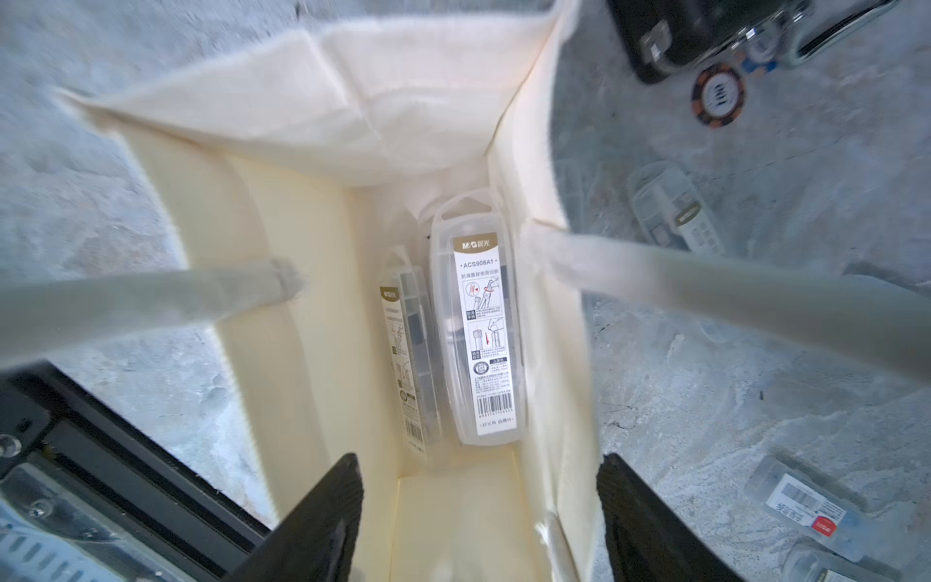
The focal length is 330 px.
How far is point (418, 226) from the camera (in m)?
0.219
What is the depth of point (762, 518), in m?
0.305
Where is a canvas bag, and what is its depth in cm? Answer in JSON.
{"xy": [444, 88], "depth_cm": 9.9}
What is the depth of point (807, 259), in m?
0.271
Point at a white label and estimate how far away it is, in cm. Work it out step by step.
Location: (480, 275)
Opposite edges: (475, 235), (496, 431)
Apparent span = √((496 - 475)² + (431 - 235)²) = 197 px
True span ≈ 10.9 cm
Distance from the camera = focal length · true span / apparent span = 330 · 10.9 / 197 = 18.3 cm
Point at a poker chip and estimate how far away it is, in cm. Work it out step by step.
Location: (719, 93)
Opposite edges: (697, 116), (738, 75)
Apparent span = √((738 - 697)² + (116 - 75)²) = 58 px
True span ≈ 4.1 cm
Distance from the camera = focal length · true span / apparent span = 330 · 4.1 / 58 = 23.3 cm
